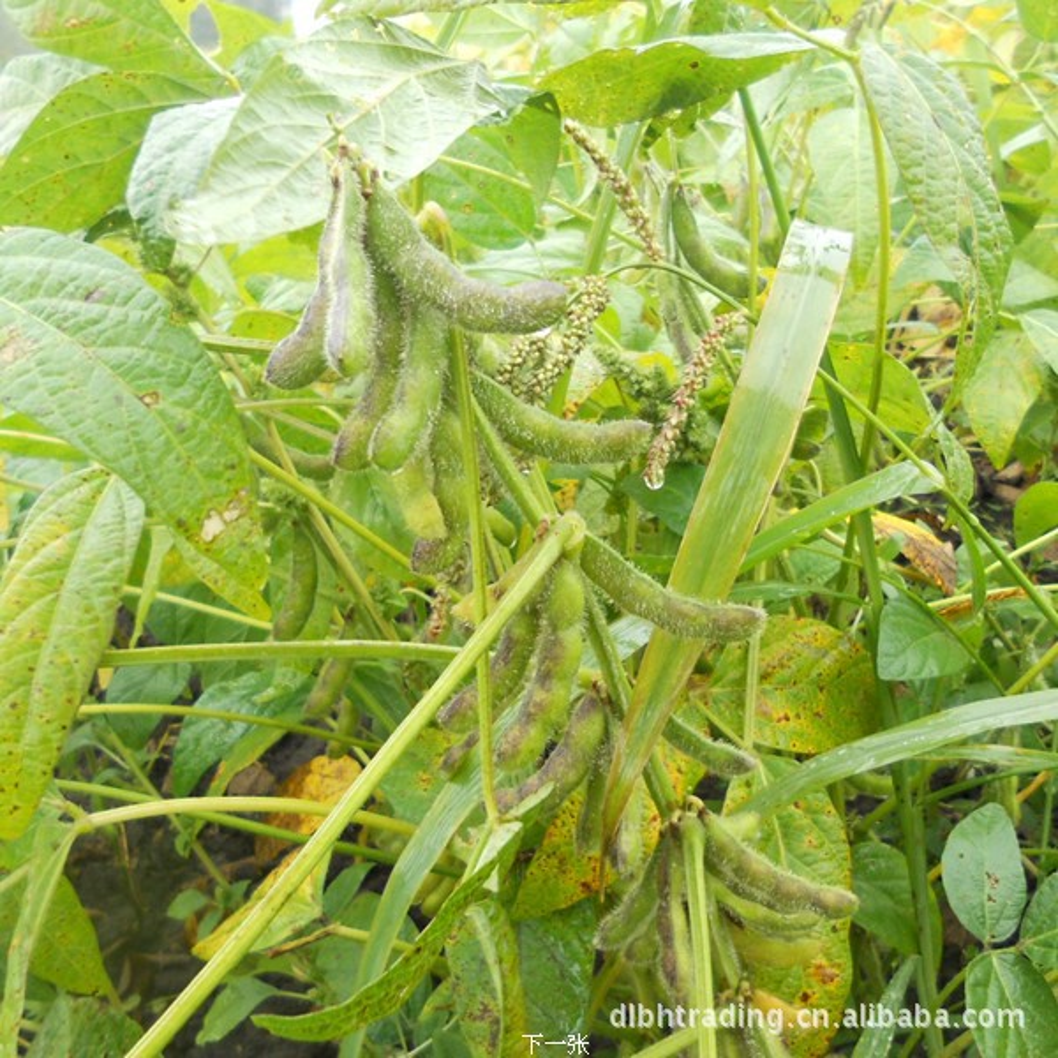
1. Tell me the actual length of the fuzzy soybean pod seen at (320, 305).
4.7 centimetres
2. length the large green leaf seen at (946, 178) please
8.2 centimetres
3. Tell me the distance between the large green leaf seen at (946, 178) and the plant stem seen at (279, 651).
20.3 centimetres
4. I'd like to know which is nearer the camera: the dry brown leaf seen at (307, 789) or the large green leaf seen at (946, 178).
the large green leaf
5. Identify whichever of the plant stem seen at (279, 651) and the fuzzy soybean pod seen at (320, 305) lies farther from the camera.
the plant stem
